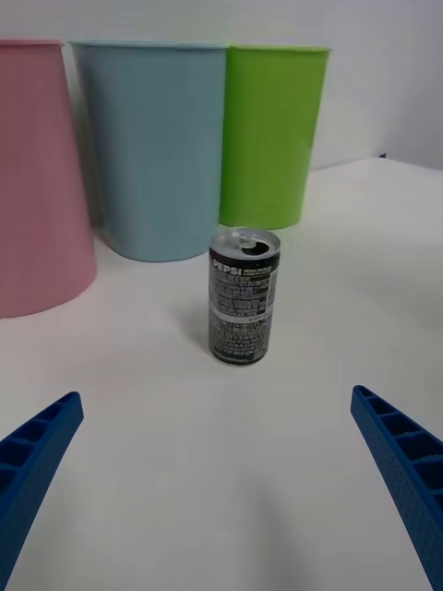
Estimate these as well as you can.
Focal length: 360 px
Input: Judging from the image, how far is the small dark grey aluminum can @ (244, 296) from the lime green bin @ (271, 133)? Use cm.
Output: Approximately 28.3 cm.
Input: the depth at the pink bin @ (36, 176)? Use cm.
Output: That's 30.1 cm.
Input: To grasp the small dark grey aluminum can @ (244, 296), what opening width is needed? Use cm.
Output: Something like 5.0 cm.
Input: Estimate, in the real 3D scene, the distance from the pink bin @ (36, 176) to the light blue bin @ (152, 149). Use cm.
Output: It comes to 12.0 cm.
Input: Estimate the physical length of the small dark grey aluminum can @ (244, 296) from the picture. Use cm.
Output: Roughly 11.1 cm.
